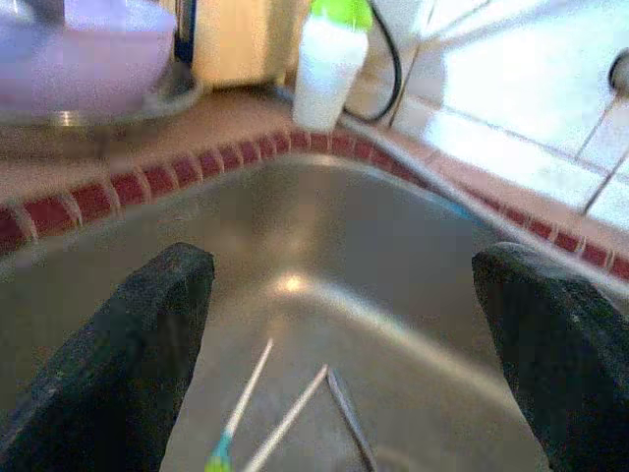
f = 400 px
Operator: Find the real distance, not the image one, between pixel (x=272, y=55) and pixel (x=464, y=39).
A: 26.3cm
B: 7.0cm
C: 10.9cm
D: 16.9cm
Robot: D
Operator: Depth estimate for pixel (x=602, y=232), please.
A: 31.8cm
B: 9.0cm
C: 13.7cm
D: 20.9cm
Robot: A
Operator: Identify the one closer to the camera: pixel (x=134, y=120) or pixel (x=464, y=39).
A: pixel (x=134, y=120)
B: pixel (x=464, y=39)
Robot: A
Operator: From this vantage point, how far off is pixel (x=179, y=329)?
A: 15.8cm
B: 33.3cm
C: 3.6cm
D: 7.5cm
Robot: D
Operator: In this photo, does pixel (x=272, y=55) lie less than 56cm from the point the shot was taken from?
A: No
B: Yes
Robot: B
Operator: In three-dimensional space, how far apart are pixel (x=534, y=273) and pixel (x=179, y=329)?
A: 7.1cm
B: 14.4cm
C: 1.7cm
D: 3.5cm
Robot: A
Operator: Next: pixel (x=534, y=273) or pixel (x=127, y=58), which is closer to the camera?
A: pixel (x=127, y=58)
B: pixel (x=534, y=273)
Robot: B
